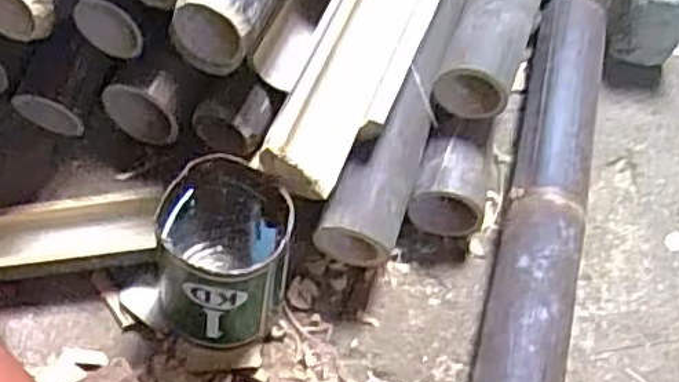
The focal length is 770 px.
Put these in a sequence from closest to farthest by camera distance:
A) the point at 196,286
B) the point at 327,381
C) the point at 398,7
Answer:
1. the point at 196,286
2. the point at 327,381
3. the point at 398,7

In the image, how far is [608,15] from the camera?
2.527 feet

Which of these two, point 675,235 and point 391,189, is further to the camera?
point 675,235

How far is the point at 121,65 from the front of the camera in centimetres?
67.7

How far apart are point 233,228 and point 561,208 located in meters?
0.264

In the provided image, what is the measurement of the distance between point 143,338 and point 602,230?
16.15 inches

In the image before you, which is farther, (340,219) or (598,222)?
(598,222)

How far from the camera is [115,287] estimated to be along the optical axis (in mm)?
630

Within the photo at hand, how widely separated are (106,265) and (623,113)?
1.675 ft

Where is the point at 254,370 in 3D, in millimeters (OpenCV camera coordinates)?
(-68, 142, 602)

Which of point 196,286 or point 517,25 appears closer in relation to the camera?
point 196,286

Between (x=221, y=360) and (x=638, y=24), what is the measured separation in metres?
0.511

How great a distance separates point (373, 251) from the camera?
608mm

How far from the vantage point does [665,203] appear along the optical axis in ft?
2.376

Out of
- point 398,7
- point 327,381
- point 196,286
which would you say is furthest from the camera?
point 398,7

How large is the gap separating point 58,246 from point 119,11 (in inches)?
8.13

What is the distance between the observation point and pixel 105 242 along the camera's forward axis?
0.651 meters

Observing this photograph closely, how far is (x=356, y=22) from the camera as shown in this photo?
0.641m

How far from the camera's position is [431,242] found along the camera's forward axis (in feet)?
2.254

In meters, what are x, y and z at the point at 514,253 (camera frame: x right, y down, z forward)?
(0.137, 0.049, 0.614)

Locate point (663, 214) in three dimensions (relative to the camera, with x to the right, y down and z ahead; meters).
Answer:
(0.293, 0.022, 0.717)

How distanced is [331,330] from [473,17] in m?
0.291

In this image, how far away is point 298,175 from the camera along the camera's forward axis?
1.873ft
